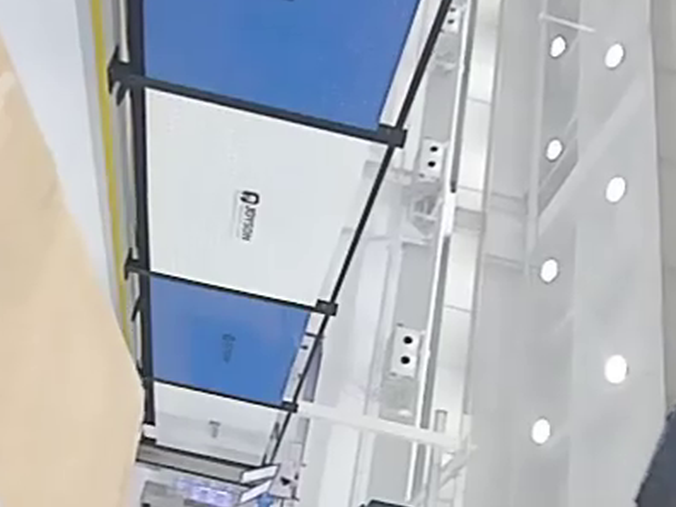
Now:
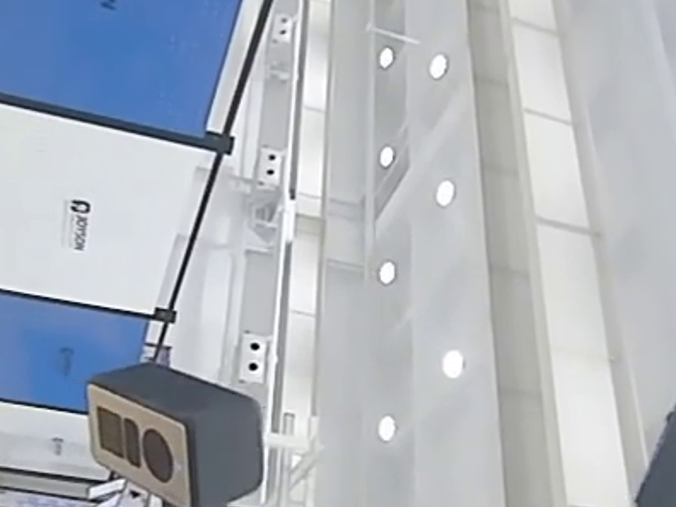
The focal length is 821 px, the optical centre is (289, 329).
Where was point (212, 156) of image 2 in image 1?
[383, 149]
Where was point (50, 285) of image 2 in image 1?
[216, 274]
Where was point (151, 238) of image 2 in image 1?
[317, 229]
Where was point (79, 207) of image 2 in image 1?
[248, 198]
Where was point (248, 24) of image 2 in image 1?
[428, 15]
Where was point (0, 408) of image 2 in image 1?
[163, 390]
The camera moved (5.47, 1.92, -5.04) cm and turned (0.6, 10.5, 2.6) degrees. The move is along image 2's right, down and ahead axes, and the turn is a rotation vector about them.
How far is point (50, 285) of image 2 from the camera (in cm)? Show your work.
In image 1: (216, 274)
Lens distortion: small
Corrected for the turn = (216, 274) rotated by (-0.6, -10.5, -2.6) degrees = (58, 288)
Parallax in x = 58 − 50 = 8 px, too small to triangulate
Estimated depth ≈ 419.4 cm
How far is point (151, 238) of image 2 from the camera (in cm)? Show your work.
In image 1: (317, 229)
Lens distortion: small
Corrected for the turn = (317, 229) rotated by (-0.6, -10.5, -2.6) degrees = (161, 239)
Parallax in x = 161 − 151 = 10 px
Pixels from centre = 161 − 289 = -128 px
Depth = (focal length × move right − pixels from centre × move ahead) / parallax = (821 × 5.47 − (-128) × (-5.04)) / 10 = (4490.87 − 645.12) / 10 = 3845.75 / 10 = 384.6 cm
